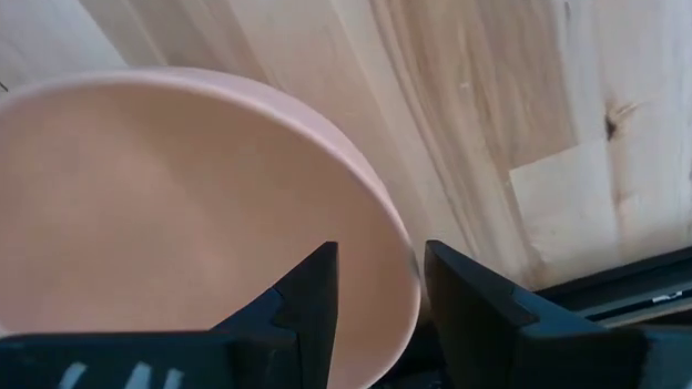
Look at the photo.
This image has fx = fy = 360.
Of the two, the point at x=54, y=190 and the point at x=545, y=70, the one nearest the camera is the point at x=54, y=190.
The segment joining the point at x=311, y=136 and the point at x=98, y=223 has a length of 10.6 cm.
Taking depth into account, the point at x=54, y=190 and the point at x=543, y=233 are 22.1 cm apart.
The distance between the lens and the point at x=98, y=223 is 14.2 cm.
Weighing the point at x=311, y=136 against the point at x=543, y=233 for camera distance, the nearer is the point at x=311, y=136.
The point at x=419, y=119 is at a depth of 16.4 cm.
